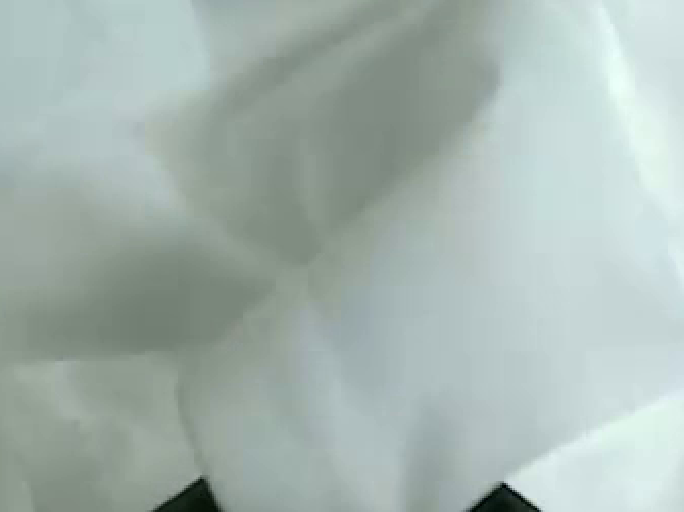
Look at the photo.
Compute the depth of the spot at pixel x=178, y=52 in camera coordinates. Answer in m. It's about 0.152 m away.
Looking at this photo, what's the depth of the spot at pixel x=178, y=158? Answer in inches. Somewhere near 6.1 in.
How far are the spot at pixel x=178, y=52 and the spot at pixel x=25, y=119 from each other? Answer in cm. Roughly 2.8 cm in a straight line.
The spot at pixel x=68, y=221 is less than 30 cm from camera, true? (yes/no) yes
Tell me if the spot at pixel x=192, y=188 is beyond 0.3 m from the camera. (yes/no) no
